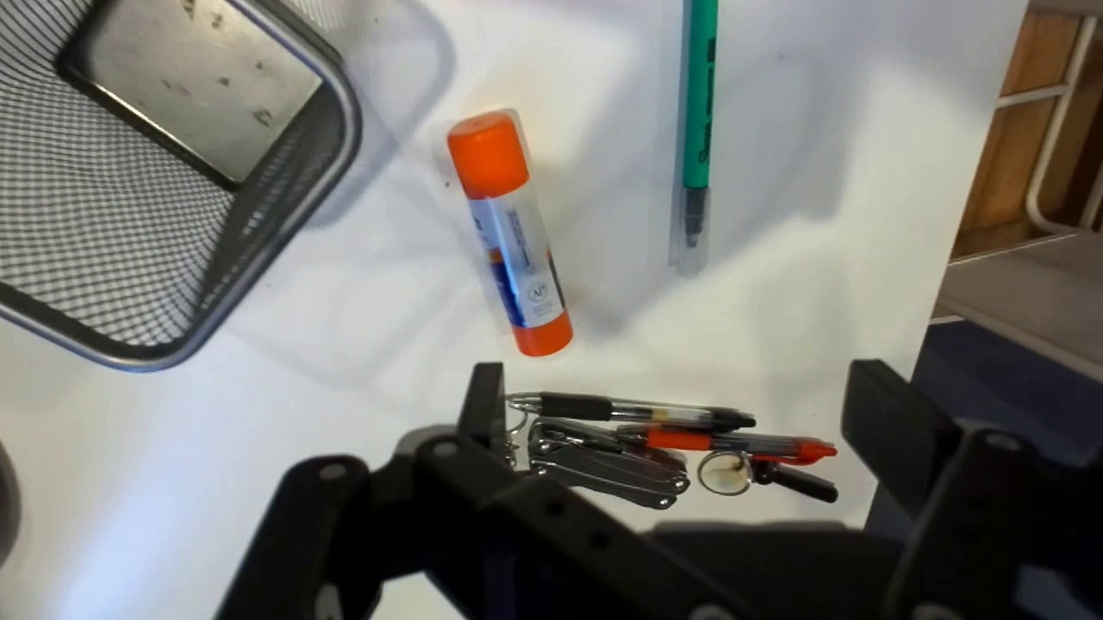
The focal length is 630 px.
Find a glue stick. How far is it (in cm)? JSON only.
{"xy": [517, 249], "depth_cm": 25.5}
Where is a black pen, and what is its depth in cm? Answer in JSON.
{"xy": [638, 412], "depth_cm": 33.4}
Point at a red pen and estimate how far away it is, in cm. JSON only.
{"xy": [732, 442], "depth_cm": 35.7}
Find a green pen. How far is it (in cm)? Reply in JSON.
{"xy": [700, 103], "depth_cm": 25.6}
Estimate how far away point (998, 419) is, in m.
1.015
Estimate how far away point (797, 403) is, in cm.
36.0
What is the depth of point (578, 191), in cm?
27.6
